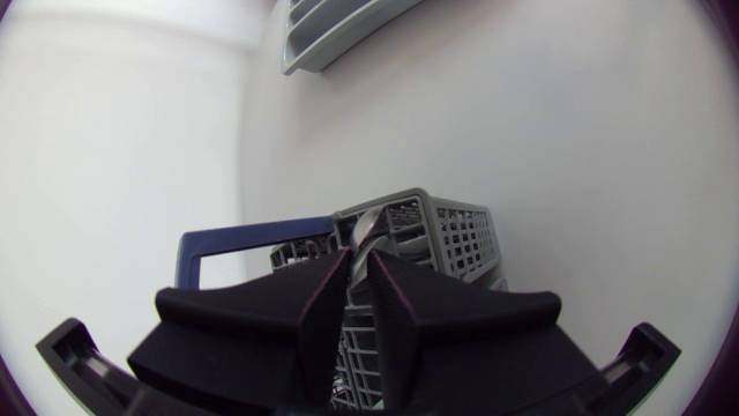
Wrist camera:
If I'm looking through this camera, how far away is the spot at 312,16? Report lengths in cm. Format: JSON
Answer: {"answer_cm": 33.8}
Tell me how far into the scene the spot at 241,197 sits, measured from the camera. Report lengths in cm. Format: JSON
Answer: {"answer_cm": 55.9}
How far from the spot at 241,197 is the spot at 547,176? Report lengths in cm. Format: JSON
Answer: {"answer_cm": 57.3}
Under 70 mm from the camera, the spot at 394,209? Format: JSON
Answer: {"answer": false}
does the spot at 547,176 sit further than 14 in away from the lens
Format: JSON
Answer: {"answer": false}
